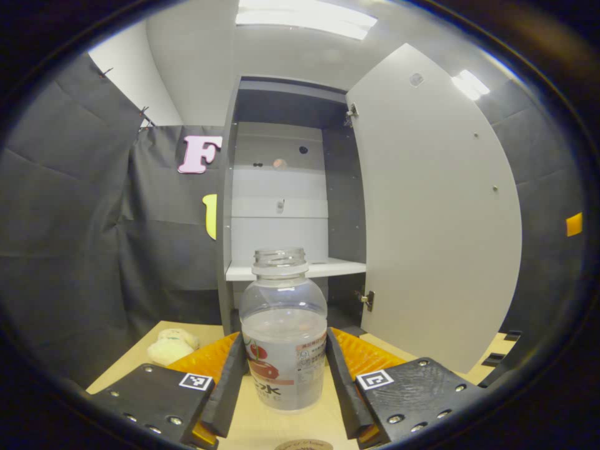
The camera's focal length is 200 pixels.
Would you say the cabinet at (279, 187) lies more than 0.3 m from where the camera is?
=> Yes.
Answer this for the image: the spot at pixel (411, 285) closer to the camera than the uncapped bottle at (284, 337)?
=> No.
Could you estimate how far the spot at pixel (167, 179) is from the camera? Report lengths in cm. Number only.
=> 97.2
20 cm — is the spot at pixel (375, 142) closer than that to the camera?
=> No.
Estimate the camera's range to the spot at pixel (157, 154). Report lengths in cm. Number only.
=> 97.8
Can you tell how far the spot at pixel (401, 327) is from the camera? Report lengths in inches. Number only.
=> 13.4
